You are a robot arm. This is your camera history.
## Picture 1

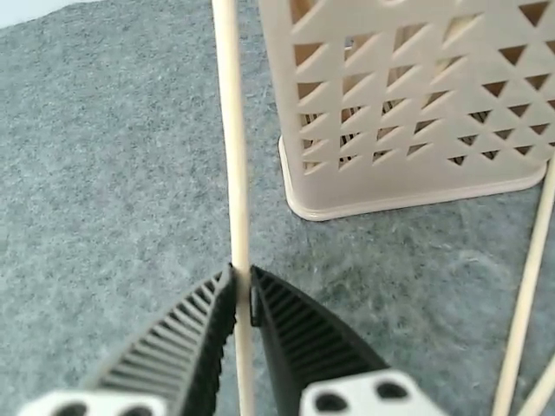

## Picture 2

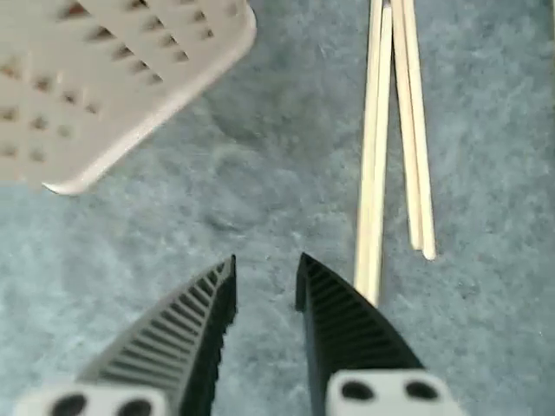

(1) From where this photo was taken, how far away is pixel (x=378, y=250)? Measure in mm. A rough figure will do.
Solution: 199
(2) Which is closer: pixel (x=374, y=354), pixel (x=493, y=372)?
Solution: pixel (x=374, y=354)
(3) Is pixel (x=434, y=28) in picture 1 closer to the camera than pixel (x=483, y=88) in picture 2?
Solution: yes
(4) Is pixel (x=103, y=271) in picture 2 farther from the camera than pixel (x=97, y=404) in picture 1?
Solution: yes
